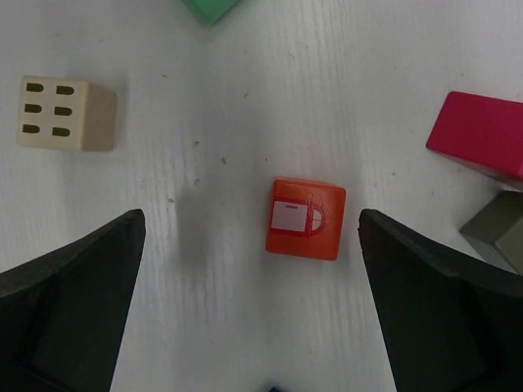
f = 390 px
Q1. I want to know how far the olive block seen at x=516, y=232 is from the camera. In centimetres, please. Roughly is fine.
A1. 15 cm, roughly.

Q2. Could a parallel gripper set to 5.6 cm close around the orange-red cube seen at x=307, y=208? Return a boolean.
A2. True

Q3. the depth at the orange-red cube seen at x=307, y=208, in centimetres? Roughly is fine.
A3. It's 15 cm away.

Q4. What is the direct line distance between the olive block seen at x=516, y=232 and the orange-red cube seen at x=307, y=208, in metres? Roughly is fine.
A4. Roughly 0.08 m.

